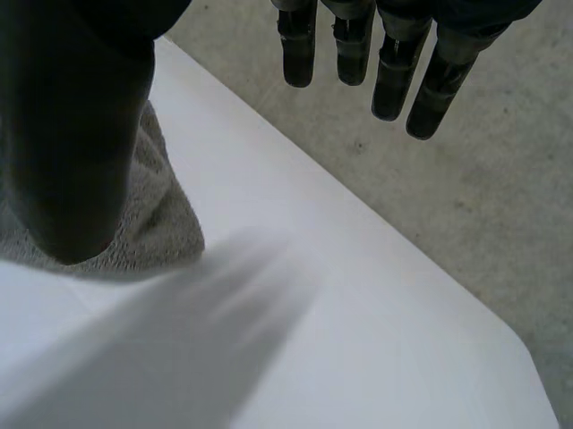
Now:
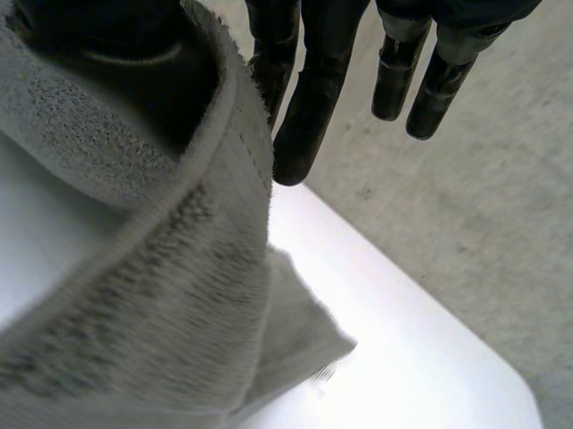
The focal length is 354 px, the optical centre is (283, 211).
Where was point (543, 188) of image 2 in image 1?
[547, 136]
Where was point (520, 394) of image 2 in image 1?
[518, 350]
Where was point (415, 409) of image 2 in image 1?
[427, 369]
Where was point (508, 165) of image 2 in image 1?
[511, 112]
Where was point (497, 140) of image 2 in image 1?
[500, 85]
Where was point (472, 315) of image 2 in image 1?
[467, 274]
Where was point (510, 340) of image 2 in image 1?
[506, 297]
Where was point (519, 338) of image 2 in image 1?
[515, 294]
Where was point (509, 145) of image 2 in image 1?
[513, 90]
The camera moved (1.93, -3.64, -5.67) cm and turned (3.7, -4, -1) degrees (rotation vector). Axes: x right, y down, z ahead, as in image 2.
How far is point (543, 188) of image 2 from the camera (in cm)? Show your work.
Same point in image 1: (547, 136)
Lens distortion: small
Corrected for the turn = (547, 136) rotated by (-3.7, 4, 1) degrees = (585, 161)
Parallax in x = 585 − 543 = 42 px
Pixels from centre = 585 − 283 = 302 px
Depth = (focal length × move right − pixels from centre × move ahead) / parallax = (354 × 1.93 − 302 × (-5.67)) / 42 = (683.22 − (-1712.34)) / 42 = 2395.56 / 42 = 57.0 cm
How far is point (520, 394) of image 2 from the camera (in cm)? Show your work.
Same point in image 1: (518, 350)
Lens distortion: small
Corrected for the turn = (518, 350) rotated by (-3.7, 4, 1) degrees = (560, 390)
Parallax in x = 560 − 520 = 40 px
Pixels from centre = 560 − 283 = 277 px
Depth = (focal length × move right − pixels from centre × move ahead) / parallax = (354 × 1.93 − 277 × (-5.67)) / 40 = (683.22 − (-1570.59)) / 40 = 2253.81 / 40 = 56.3 cm
